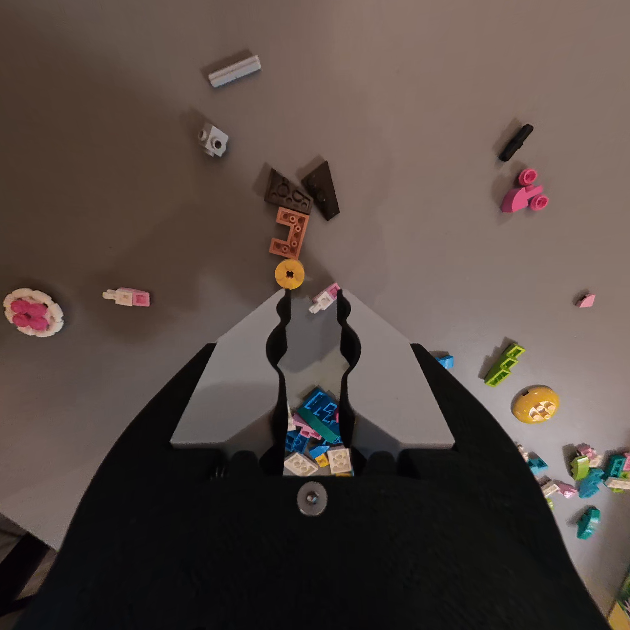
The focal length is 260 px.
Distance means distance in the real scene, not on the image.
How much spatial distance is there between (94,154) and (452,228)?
186mm

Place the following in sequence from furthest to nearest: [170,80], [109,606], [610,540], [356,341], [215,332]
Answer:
[610,540], [215,332], [170,80], [356,341], [109,606]

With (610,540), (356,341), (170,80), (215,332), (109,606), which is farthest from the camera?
(610,540)

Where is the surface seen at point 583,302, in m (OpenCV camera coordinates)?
(0.165, -0.008, 0.163)

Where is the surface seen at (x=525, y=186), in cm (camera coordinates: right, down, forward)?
(11.0, -6.7, 13.8)

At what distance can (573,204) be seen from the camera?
0.475 feet

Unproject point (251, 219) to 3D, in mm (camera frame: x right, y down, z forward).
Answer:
(-34, -51, 142)

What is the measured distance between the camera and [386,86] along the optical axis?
123mm

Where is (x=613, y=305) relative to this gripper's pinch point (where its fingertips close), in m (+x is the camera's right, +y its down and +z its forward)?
(0.190, 0.008, 0.015)

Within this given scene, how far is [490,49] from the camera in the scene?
119 millimetres

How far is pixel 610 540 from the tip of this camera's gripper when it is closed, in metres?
0.389

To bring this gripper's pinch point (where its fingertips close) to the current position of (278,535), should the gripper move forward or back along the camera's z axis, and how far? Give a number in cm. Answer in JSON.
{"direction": "back", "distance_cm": 10.8}

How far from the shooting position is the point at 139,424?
6.8cm

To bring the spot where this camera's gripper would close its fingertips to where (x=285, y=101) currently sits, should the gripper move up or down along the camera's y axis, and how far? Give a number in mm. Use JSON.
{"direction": "up", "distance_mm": 86}

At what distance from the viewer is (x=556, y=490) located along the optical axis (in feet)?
0.725

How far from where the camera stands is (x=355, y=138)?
0.426ft

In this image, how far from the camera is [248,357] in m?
0.089

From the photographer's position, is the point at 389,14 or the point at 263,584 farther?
the point at 389,14

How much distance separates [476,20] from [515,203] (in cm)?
8.1

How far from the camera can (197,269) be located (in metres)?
0.150

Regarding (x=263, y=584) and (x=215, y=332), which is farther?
(x=215, y=332)

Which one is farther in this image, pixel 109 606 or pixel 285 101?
pixel 285 101

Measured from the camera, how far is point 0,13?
0.354 feet

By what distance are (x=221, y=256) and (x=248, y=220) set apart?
0.083ft

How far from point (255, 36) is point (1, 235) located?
0.161 m

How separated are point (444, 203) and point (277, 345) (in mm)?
118

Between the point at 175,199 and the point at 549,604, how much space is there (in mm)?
177
